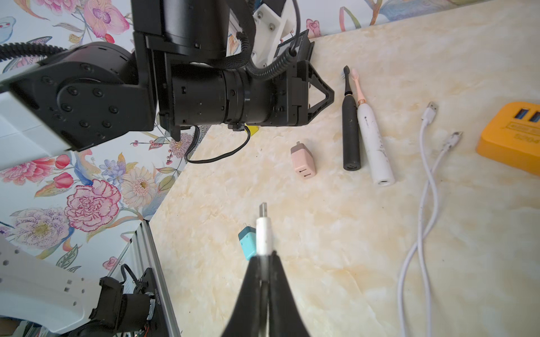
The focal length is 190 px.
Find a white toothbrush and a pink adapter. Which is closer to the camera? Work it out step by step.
White toothbrush: pixel (372, 143), depth ~ 27.2 cm
Pink adapter: pixel (303, 158), depth ~ 31.2 cm
Depths: 27.2 < 31.2
Closer to the camera: white toothbrush
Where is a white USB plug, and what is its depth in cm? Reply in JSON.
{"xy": [263, 233], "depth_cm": 8.5}
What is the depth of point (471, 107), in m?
0.24
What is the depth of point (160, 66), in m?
0.13
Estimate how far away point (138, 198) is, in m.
0.65
